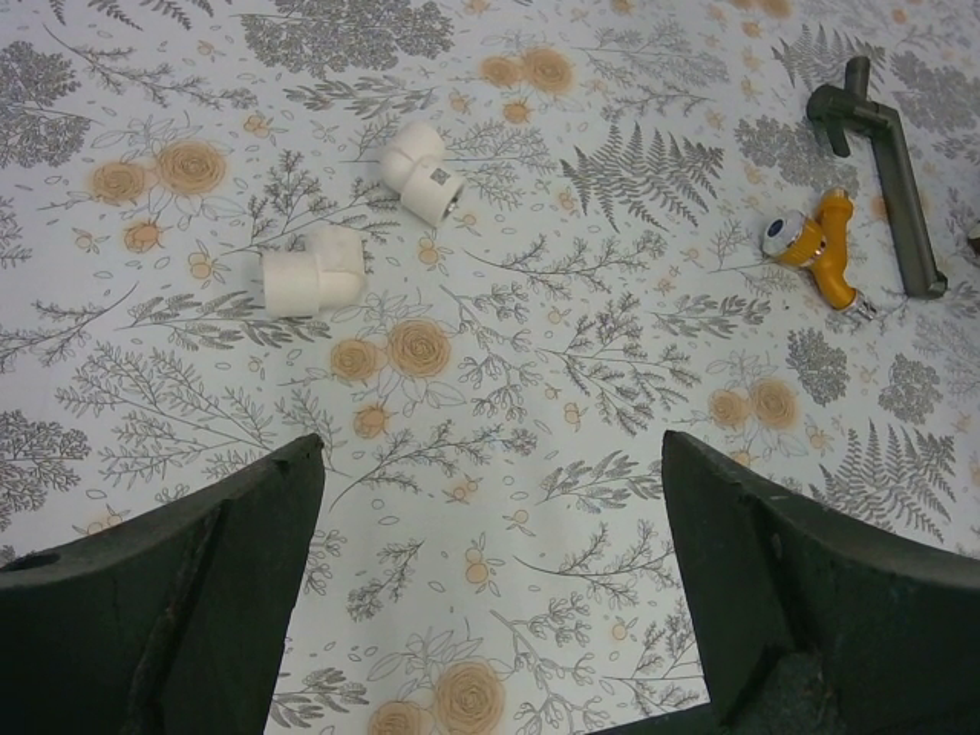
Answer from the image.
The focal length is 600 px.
- From the camera's view, which side of the white elbow fitting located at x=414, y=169 should I push, left or right, to slide it away from the orange faucet?
- right
- An arm moving in from the image's left side grabs the first object it reaches horizontally. Which is it, the orange faucet or the white elbow fitting?
- the white elbow fitting
